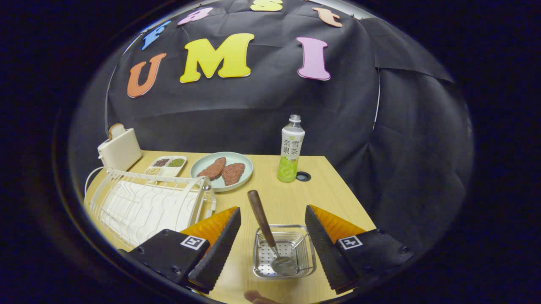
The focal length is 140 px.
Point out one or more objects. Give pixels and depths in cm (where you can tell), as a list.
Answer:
- white toaster [120, 150]
- small perforated metal basket [307, 250]
- white wire dish rack [143, 202]
- spoon [264, 224]: 15.4 cm
- drink bottle [291, 150]: 34.5 cm
- pale green plate [202, 168]: 41.6 cm

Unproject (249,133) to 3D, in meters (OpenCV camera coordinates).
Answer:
(-0.112, -0.110, 0.595)

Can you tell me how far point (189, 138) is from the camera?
57.0 cm

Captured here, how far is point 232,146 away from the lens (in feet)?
2.019

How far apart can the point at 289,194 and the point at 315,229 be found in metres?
0.261

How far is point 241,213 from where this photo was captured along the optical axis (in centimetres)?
28.6

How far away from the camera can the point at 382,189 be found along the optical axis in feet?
1.749

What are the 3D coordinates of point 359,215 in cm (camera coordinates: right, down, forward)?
(22.6, 18.3, 27.4)

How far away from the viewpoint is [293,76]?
1.572 ft

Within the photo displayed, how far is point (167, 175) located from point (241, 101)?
0.440 m

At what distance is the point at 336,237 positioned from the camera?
76 millimetres

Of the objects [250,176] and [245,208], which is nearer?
[245,208]

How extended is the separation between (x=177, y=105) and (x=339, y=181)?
77.4 centimetres

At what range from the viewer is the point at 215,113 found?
1.747 ft

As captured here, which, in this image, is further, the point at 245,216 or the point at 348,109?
the point at 348,109

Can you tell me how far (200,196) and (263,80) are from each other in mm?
524

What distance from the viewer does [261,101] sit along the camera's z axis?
1.734ft

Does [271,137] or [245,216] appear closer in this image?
[245,216]
